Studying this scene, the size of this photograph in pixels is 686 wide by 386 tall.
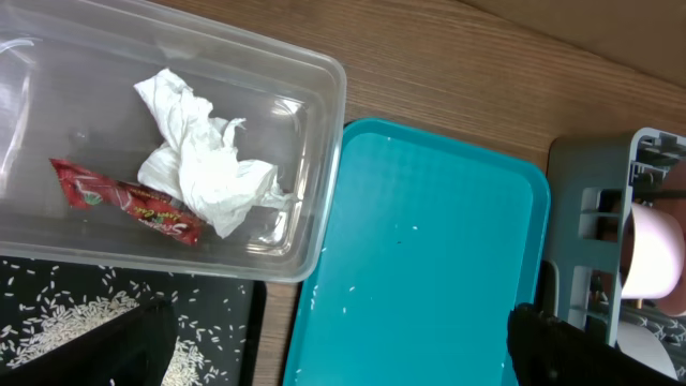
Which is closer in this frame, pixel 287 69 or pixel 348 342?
pixel 287 69

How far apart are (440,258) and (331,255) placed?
0.14m

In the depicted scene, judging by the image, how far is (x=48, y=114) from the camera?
31.2cm

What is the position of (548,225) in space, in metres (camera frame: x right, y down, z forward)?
(0.271, 0.042, 0.462)

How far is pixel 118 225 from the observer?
323mm

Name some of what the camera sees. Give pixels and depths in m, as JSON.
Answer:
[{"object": "shiny crinkled red wrapper", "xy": [118, 198], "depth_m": 0.296}]

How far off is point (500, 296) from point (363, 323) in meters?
0.19

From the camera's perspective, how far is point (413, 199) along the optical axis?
41.4 centimetres

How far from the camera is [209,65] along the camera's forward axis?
1.133 ft

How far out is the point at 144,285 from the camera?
0.33 m

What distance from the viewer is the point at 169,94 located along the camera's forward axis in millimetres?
311

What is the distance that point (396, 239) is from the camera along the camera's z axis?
40.8cm

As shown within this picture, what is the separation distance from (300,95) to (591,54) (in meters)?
0.43

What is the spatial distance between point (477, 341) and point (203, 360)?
0.33 metres

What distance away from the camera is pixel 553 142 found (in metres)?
0.48

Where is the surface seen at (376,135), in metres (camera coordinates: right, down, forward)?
(0.036, -0.068, 0.402)

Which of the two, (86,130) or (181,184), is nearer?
(181,184)

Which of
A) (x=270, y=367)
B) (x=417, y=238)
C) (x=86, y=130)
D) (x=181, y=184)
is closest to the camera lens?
(x=181, y=184)
